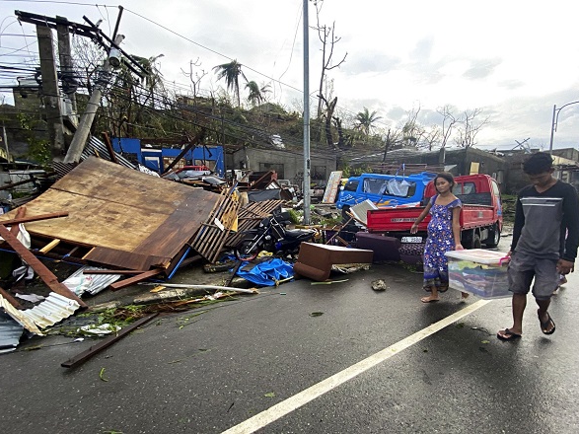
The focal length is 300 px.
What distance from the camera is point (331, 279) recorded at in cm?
524

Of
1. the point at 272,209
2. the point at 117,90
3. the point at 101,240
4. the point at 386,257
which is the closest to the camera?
the point at 101,240

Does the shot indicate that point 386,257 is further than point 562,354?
Yes

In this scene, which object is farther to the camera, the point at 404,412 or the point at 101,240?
the point at 101,240

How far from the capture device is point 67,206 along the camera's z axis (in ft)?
19.4

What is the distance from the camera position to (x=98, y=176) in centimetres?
717

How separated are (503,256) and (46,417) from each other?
4.22m

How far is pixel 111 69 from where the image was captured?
10.9 metres

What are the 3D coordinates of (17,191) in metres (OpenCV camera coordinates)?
(-9.01, -0.83, 9.67)

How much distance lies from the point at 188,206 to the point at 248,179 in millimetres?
9867

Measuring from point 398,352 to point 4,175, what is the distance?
53.5 ft

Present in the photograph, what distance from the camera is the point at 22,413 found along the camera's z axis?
80.4 inches

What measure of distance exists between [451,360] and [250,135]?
23058 millimetres

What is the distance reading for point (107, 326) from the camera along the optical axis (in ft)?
10.9

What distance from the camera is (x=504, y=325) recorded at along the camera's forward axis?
133 inches

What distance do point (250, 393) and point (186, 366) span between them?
703 mm

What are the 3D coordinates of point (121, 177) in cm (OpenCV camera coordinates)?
(-423, -100, 743)

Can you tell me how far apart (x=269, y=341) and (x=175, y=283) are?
8.23 ft

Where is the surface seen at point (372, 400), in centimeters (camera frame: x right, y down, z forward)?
(58, 130, 214)

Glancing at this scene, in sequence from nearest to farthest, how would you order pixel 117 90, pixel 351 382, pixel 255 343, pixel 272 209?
pixel 351 382, pixel 255 343, pixel 272 209, pixel 117 90

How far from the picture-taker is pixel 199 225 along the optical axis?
20.0ft

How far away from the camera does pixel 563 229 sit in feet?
9.06

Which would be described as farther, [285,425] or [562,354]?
[562,354]
